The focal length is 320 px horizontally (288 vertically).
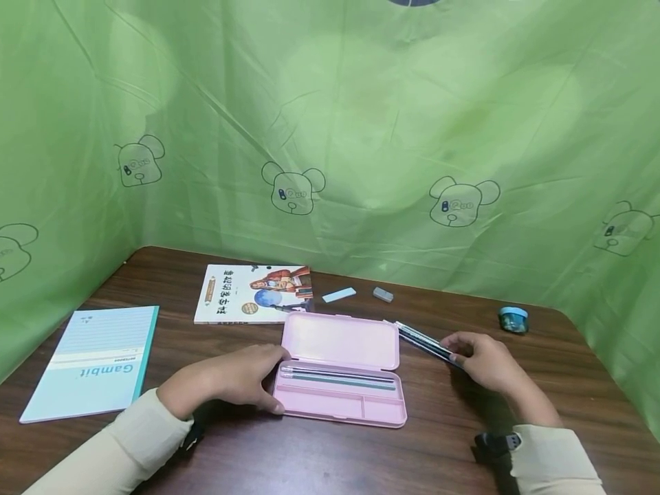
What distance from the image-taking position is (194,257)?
0.73m

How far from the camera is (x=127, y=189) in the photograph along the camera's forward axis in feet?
1.99

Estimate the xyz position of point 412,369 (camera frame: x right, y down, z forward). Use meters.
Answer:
(0.142, 0.234, 0.570)

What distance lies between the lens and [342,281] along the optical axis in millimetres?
736

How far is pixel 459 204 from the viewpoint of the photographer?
62.5 cm

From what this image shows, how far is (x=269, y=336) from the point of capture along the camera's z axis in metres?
0.57

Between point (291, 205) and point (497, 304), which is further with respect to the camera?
point (497, 304)

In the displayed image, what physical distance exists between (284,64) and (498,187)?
1.407 ft

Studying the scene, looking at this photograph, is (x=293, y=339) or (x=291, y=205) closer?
(x=293, y=339)

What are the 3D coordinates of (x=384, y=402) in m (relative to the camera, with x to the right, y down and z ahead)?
(0.082, 0.263, 0.499)

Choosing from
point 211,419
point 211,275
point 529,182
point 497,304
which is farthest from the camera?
point 497,304

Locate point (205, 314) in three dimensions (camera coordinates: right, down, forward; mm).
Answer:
(-236, 142, 588)

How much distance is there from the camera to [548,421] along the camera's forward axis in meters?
0.42

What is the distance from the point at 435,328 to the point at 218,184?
54.1 cm

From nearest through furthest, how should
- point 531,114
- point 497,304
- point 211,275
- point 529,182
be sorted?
point 531,114 → point 529,182 → point 211,275 → point 497,304

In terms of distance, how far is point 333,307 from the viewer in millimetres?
665

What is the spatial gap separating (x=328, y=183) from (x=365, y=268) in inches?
9.77

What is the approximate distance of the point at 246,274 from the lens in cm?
69.6

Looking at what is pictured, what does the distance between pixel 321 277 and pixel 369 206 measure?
21.6 centimetres

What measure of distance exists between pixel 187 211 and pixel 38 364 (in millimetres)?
387

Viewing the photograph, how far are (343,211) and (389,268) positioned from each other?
19.8 cm

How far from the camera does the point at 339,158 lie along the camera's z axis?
56.4 centimetres

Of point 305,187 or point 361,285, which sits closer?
point 305,187
